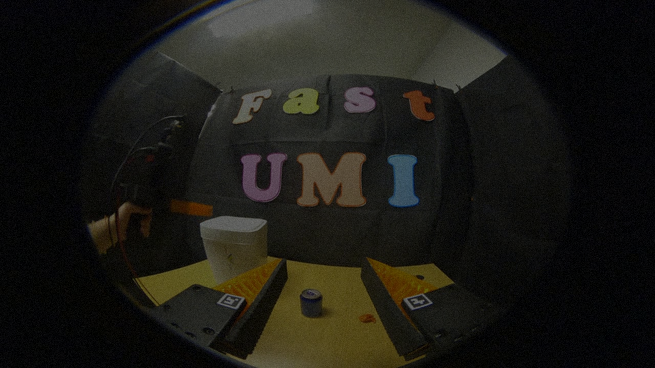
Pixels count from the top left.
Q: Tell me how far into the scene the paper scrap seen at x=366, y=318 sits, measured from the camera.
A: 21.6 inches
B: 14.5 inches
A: B: 14.5 inches
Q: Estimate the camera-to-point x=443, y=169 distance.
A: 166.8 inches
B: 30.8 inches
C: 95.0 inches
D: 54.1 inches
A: B: 30.8 inches
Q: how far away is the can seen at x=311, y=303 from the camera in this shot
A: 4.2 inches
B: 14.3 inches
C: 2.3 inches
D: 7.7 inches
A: B: 14.3 inches
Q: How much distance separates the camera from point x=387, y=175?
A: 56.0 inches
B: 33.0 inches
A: B: 33.0 inches
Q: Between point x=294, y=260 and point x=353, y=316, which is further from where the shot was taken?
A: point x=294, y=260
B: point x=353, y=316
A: A: point x=294, y=260
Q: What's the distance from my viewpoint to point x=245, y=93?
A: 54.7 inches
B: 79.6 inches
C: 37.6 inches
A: C: 37.6 inches
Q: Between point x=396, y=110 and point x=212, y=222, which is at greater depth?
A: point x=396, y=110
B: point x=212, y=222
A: A: point x=396, y=110
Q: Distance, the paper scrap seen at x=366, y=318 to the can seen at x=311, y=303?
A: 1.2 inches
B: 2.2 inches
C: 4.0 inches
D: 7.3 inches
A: D: 7.3 inches
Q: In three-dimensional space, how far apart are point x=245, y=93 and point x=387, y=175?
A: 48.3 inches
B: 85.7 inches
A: A: 48.3 inches
